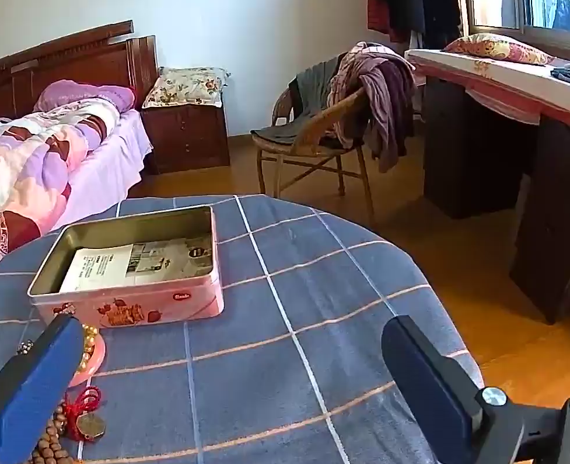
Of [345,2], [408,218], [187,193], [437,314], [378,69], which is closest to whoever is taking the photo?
[437,314]

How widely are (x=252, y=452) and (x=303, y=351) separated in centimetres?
9.8

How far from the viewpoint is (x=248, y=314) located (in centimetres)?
33.3

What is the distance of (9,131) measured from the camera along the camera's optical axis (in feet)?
4.402

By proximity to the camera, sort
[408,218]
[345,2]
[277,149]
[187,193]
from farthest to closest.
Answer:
[345,2] > [187,193] > [408,218] > [277,149]

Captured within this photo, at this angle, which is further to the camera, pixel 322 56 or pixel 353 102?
pixel 322 56

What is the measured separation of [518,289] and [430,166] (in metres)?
0.778

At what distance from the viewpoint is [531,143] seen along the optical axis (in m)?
1.455

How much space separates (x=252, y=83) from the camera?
2.389m

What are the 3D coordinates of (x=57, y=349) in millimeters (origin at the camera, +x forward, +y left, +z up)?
(80, 61, -34)

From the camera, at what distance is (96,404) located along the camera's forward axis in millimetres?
235

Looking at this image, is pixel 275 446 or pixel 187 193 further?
pixel 187 193

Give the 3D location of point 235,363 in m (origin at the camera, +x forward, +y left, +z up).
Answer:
(0.281, 0.038, -0.109)

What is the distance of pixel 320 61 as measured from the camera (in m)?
2.391

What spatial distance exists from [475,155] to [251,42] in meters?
1.670

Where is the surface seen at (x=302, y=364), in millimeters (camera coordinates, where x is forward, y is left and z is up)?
(275, -16, -106)

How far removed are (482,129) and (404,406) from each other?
4.942 ft

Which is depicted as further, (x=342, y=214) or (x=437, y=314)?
(x=342, y=214)

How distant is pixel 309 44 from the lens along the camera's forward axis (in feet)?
7.615

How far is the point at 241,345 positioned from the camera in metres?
0.300

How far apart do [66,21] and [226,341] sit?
105.61 inches

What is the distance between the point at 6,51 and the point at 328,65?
2.392 m

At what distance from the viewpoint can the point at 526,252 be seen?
1061mm
